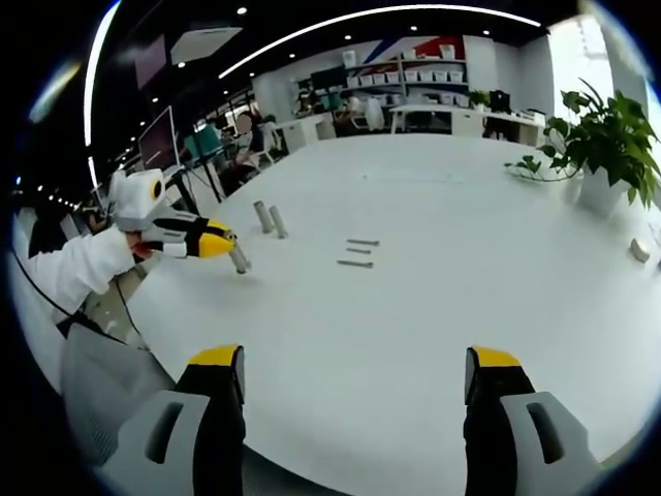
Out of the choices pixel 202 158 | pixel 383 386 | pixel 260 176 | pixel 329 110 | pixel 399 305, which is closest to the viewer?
pixel 383 386

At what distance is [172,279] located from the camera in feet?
1.212

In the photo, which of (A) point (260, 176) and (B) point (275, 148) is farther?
(B) point (275, 148)

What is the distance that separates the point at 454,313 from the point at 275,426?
223 mm

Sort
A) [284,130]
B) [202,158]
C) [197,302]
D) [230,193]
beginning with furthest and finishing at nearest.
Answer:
[284,130], [230,193], [202,158], [197,302]

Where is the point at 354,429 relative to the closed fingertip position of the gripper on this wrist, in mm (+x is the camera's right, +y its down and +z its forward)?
(5, 93, 19)

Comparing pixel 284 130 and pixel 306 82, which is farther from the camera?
pixel 306 82

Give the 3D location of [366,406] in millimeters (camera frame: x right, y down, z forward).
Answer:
(20, 139, 161)

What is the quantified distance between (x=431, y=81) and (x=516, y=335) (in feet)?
17.985

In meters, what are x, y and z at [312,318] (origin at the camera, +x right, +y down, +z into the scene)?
(-0.038, 0.079, 0.249)

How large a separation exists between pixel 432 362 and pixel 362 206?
1.067 feet

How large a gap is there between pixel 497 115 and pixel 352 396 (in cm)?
344.3

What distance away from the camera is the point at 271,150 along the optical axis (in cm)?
310.2

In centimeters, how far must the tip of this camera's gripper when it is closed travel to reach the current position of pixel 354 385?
8.4

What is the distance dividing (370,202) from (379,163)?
255 millimetres

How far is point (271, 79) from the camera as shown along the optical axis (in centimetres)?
428.8

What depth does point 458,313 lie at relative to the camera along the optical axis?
21.3 cm

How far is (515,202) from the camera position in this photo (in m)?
0.353

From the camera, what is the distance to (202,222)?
25.9cm

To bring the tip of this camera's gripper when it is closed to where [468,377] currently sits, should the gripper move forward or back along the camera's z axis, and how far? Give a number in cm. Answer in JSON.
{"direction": "back", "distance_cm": 6.0}

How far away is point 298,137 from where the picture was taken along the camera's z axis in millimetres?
3117

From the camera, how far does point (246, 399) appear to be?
17.6 centimetres

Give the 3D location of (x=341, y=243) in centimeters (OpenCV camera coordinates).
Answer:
(-0.5, -1.4, 35.1)

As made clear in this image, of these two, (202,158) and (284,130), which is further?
(284,130)

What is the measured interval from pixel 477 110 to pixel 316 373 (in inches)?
139.55

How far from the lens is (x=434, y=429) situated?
0.422ft

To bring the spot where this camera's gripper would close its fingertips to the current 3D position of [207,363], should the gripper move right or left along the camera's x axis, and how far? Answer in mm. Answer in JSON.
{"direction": "left", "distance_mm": 54}
